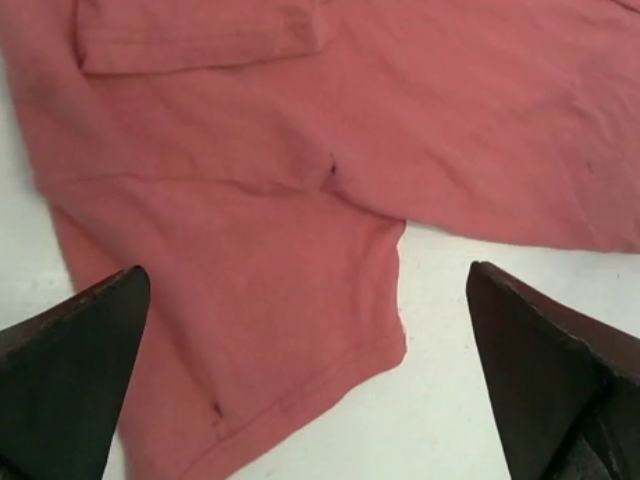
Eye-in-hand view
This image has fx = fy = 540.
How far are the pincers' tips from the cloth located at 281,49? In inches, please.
I estimate 6.6 in.

